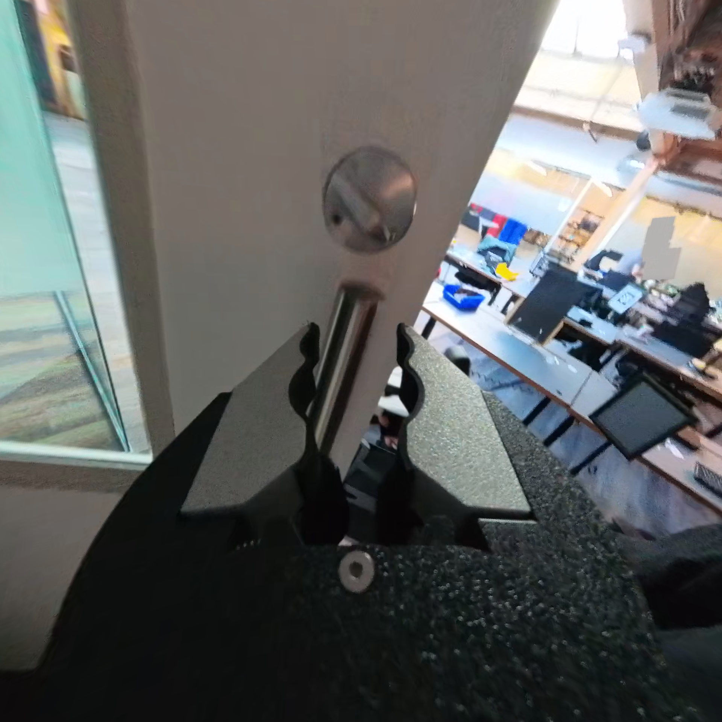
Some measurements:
What's the z-distance of the surface at (204, 177) from the camera? -> 0.19 m
Looking at this photo, would you say the surface at (104, 410) is nearer to the camera than the surface at (321, 335)? (yes/no) -> no
Compare the depth of the surface at (120, 10) and the surface at (589, 446); which is closer to the camera? -> the surface at (120, 10)
How much distance separates the camera from the surface at (682, 99)? -> 3.06 m
Is the surface at (56, 97) more distant from the camera than 8 m? (yes/no) -> no
Measure the straight-line distance from the surface at (589, 446) to the surface at (56, 97). -> 7.72 m
